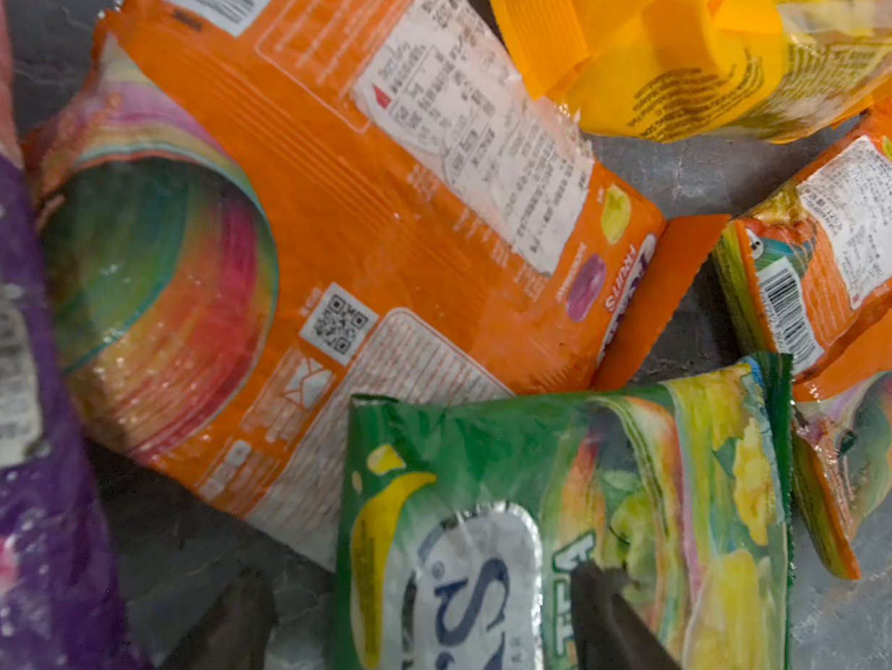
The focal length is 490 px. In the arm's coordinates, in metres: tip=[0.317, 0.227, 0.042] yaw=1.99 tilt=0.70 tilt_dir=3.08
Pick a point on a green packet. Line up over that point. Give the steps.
Green packet: pixel (488, 493)
Spot straight below the gripper: (412, 596)
Error right in the picture ≈ 0.014 m
Error up in the picture ≈ 0.018 m
Picture right, in the arm's axes = (cos(yaw), sin(yaw)) = (cos(1.99), sin(1.99)) = (-0.407, 0.913)
Picture up, in the arm's axes = (-sin(yaw), cos(yaw)) = (-0.913, -0.407)
Move = error right * picture right + error up * picture up = 0.014 * (-0.407, 0.913) + 0.018 * (-0.913, -0.407) = (-0.022, 0.005) m
Goal = tip + move = (0.317, 0.227) + (-0.022, 0.005) = (0.295, 0.232) m
Distance to move = sqrt((-0.022)^2 + 0.005^2) = 0.023 m
Lined up before the move (within 0.02 m)? 0.023 >= 0.02, so no
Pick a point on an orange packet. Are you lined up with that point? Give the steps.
Orange packet: pixel (324, 219)
Spot straight below the gripper: (412, 596)
Error right in the picture ≈ -0.018 m
Error up in the picture ≈ 0.067 m
Picture right, in the arm's axes = (cos(yaw), sin(yaw)) = (cos(1.99), sin(1.99)) = (-0.407, 0.913)
Picture up, in the arm's axes = (-sin(yaw), cos(yaw)) = (-0.913, -0.407)
Move = error right * picture right + error up * picture up = -0.018 * (-0.407, 0.913) + 0.067 * (-0.913, -0.407) = (-0.054, -0.044) m
Goal = tip + move = (0.317, 0.227) + (-0.054, -0.044) = (0.263, 0.183) m
Distance to move = sqrt((-0.054)^2 + (-0.044)^2) = 0.070 m
Lined up (within 0.02 m)? 0.070 >= 0.02, so no
